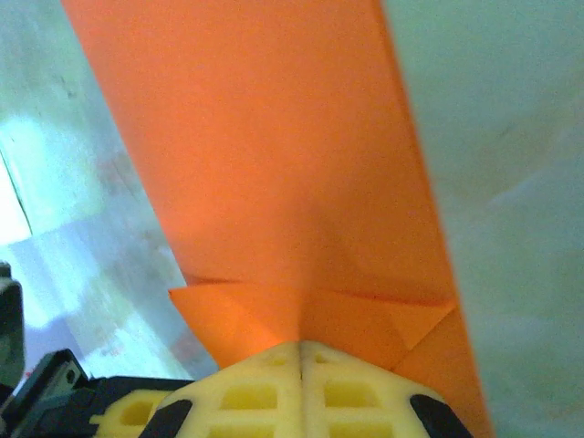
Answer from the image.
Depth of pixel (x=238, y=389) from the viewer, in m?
Approx. 0.071 m
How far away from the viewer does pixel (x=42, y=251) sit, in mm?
Approx. 426 mm
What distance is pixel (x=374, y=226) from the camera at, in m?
Approx. 0.064 m
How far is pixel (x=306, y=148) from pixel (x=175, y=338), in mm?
Approx. 142 mm
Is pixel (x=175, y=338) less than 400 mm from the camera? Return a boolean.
True
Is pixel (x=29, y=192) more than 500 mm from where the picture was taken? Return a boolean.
False
